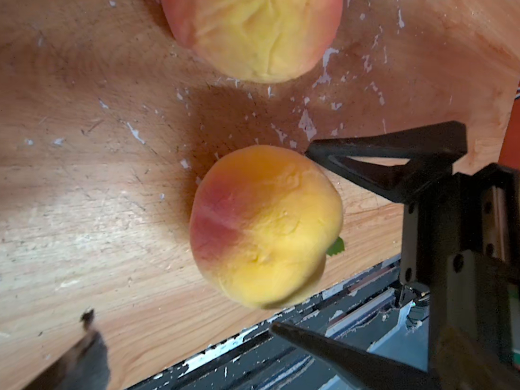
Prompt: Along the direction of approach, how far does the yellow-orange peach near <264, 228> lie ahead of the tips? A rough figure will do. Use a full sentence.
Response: Only counting the approach direction, the yellow-orange peach near <264, 228> is forward of the fingertip plane by 5 centimeters.

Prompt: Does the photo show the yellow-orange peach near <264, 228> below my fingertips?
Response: No.

